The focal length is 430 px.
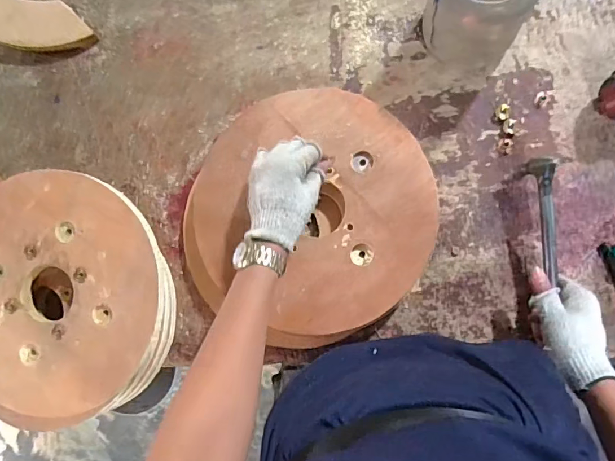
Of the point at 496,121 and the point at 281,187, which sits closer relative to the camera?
the point at 281,187

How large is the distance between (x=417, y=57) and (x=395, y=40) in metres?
0.039

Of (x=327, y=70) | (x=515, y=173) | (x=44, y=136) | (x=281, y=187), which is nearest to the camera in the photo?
(x=281, y=187)

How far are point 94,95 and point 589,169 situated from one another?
0.719m

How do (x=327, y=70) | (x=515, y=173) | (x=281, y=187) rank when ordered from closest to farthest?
1. (x=281, y=187)
2. (x=515, y=173)
3. (x=327, y=70)

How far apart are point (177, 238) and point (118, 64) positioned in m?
0.289

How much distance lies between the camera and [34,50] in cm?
68.5

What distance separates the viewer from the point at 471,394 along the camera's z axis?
36.2cm

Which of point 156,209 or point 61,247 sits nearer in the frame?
point 61,247

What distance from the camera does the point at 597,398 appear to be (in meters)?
0.443

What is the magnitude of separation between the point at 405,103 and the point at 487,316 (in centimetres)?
31.0

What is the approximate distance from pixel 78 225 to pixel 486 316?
54.9 cm

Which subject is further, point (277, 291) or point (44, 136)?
point (44, 136)

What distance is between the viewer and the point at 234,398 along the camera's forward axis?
0.394 metres

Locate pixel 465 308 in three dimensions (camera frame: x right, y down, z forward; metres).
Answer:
(0.211, 0.105, 0.574)

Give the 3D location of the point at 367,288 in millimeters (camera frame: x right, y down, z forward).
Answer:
(77, 75, 553)

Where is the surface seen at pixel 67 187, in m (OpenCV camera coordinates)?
(-0.317, -0.056, 0.570)

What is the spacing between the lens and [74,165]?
0.688 metres

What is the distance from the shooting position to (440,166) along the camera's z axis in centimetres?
59.3

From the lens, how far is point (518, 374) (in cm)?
41.5

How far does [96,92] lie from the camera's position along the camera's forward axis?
2.230ft

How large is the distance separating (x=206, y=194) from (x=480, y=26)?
400 millimetres

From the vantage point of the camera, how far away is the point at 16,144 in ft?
2.299
